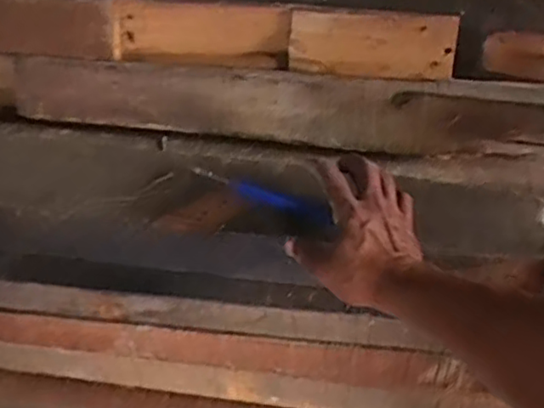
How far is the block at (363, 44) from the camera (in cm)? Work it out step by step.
Edge pixels: (288, 40), (456, 50)
Actual size ~ 20.2 cm
Apparent size = sqrt((456 - 288)**2 + (50 - 40)**2) = 168 px
Focal length ~ 680 px
Distance = focal length * actual size / apparent size = 680 * 20.2 / 168 = 81.8 cm
